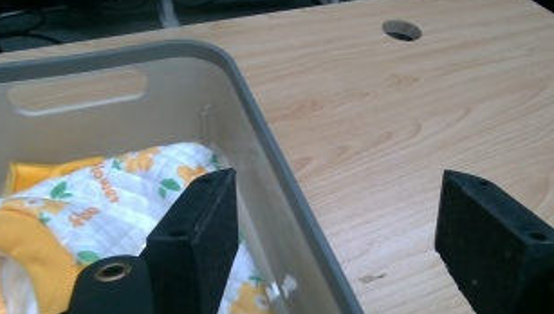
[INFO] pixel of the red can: No red can in view
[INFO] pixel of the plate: Not in view
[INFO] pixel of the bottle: No bottle in this image
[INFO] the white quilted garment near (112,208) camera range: 245 millimeters
